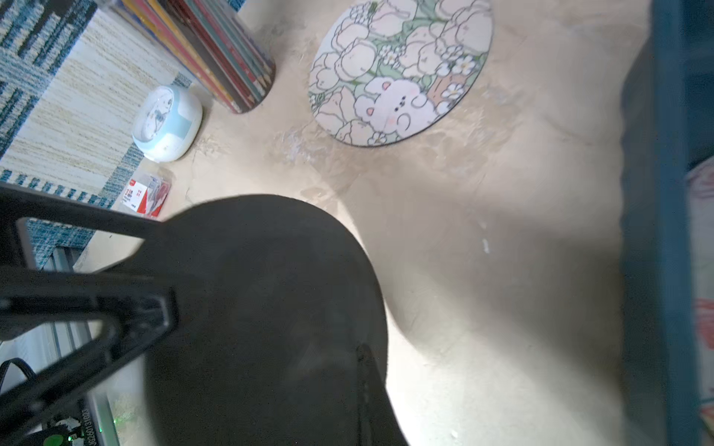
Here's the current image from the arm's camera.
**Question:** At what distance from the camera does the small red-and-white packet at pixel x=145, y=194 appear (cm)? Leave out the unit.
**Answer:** 32.2

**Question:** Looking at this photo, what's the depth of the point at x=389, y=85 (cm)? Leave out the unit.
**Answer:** 23.7

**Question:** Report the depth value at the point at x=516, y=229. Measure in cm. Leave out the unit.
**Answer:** 16.9

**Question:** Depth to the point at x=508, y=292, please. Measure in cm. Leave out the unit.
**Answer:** 16.3

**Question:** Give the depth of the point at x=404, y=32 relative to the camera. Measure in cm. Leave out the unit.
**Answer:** 24.5

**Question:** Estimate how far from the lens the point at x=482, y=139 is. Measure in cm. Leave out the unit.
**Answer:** 19.2

